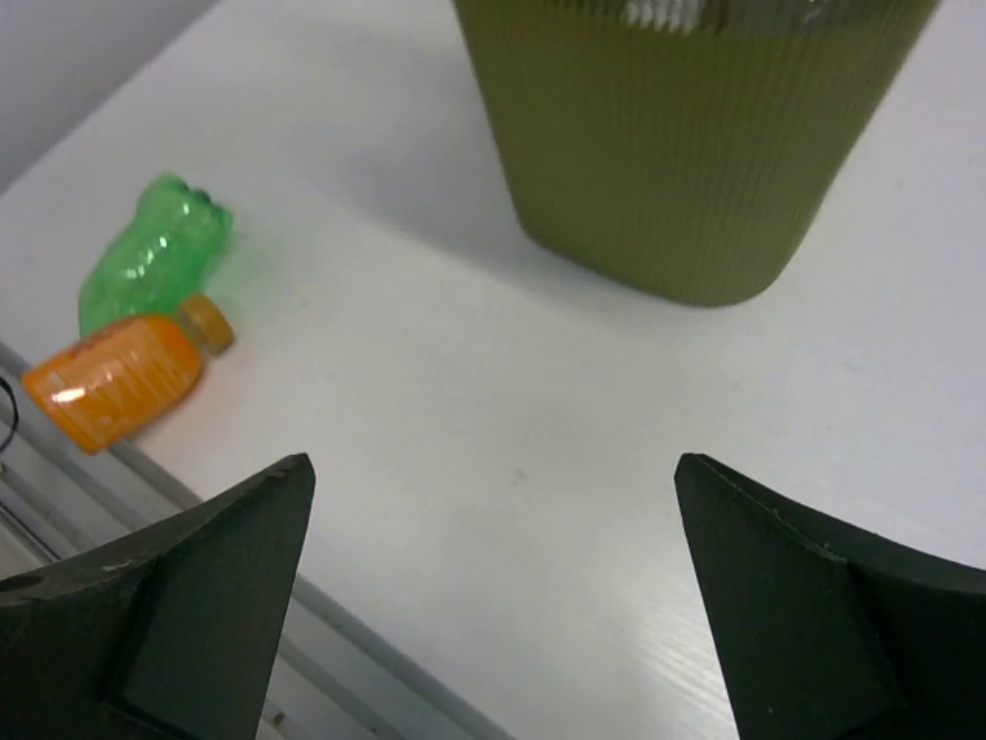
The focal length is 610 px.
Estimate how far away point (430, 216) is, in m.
0.453
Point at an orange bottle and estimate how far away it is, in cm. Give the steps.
Position in the image: (116, 383)
Opposite edges: (108, 326), (161, 415)
Size in the image = √((161 − 108)² + (415 − 326)²) = 104 px
Physical size ≈ 6.2 cm
Depth = focal length × physical size / size in the image = 610 × 6.2 / 104 = 36.4 cm
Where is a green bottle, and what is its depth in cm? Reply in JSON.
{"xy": [154, 255], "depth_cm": 42.7}
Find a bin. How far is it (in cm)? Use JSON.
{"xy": [694, 154], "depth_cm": 25.6}
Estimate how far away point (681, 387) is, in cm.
36.0
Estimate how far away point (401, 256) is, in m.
0.439
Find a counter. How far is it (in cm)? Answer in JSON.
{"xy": [509, 401], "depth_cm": 37.3}
